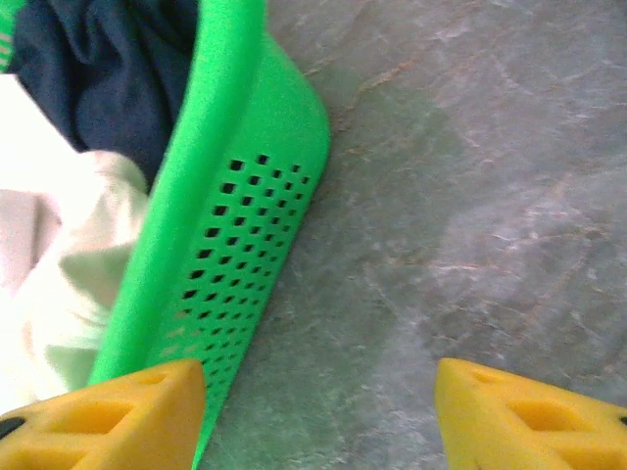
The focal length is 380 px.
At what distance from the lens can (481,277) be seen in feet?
0.454

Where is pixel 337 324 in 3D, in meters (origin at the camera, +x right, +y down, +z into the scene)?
(0.009, 0.041, 0.170)

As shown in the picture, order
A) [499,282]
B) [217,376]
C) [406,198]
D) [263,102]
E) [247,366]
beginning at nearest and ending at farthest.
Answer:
[263,102] < [499,282] < [406,198] < [217,376] < [247,366]

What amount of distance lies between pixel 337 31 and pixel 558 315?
15.0cm

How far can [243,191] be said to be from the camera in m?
0.123

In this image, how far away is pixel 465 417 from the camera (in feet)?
0.248

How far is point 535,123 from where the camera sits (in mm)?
131

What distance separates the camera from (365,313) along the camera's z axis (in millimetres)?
163

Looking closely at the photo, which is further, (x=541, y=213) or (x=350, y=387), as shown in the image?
(x=350, y=387)

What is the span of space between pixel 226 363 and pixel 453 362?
123 mm

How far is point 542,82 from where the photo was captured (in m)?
0.130

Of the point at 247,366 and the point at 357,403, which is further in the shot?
the point at 247,366

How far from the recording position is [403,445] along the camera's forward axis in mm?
151

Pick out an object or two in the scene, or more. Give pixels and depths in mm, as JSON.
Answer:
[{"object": "counter", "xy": [470, 196], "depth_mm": 142}]

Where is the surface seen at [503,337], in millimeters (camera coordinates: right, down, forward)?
(65, 37, 133)

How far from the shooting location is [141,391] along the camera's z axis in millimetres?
73

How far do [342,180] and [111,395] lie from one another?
0.125m

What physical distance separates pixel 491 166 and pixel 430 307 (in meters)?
0.057
